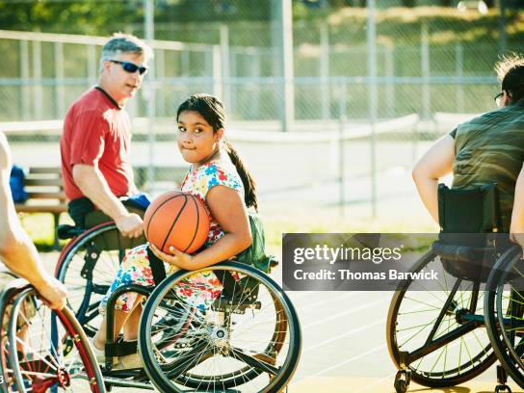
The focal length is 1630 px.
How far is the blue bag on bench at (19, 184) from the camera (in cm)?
1467.7
